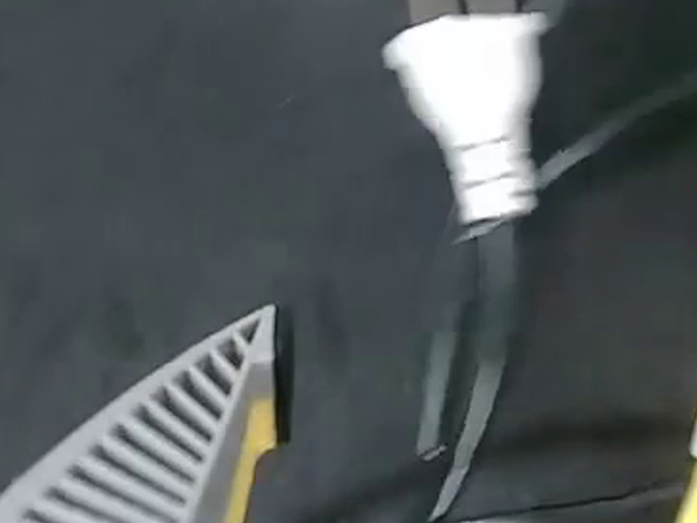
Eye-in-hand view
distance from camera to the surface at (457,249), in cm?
Somewhere near 18.9 cm.
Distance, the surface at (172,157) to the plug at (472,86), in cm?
The distance is about 7.2 cm.
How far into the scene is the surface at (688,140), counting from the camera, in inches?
About 6.9 in from the camera.
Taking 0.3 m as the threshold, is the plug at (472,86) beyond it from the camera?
nope
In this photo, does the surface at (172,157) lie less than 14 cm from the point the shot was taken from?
nope
